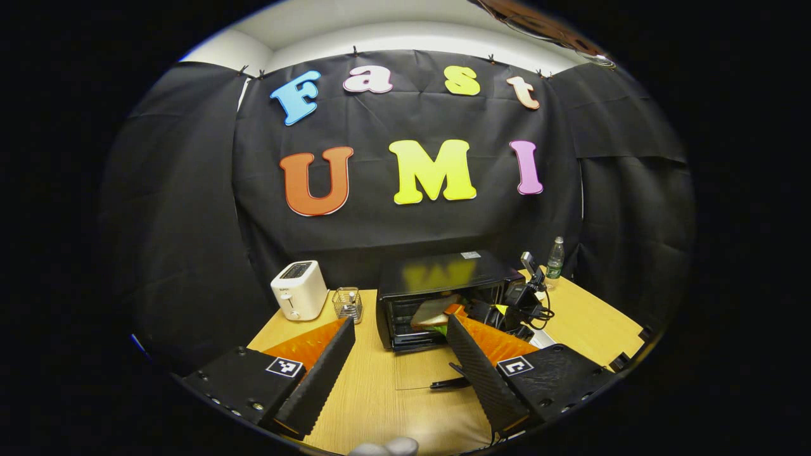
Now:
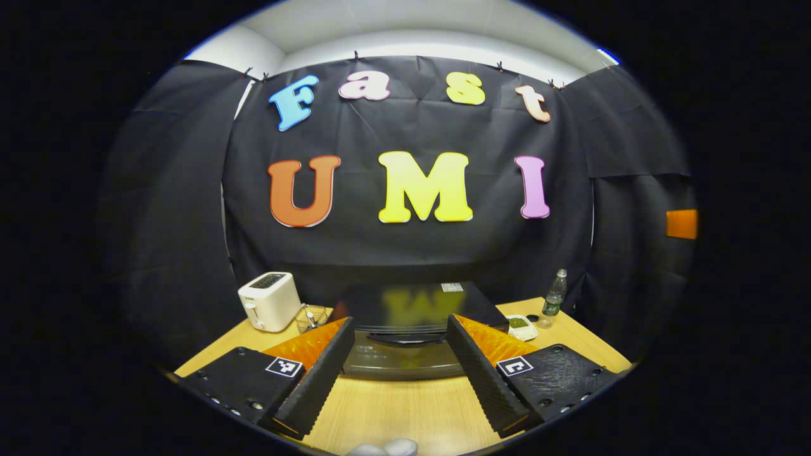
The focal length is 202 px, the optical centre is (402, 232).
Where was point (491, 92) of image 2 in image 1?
[485, 83]
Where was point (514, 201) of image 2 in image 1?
[511, 180]
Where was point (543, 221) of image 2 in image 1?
[538, 197]
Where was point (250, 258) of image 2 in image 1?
[268, 252]
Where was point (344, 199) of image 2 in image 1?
[360, 186]
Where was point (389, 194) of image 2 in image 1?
[402, 179]
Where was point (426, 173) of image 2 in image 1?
[433, 159]
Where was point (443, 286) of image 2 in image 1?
[463, 254]
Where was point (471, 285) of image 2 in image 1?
[484, 252]
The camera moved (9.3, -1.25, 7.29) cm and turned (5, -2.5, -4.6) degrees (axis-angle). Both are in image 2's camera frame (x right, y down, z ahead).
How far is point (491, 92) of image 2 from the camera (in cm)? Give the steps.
Same point in image 1: (485, 83)
Lens distortion: too large to triangulate
Depth ~ 63.3 cm
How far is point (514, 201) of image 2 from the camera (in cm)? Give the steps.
Same point in image 1: (511, 180)
Lens distortion: too large to triangulate
Depth ~ 68.6 cm
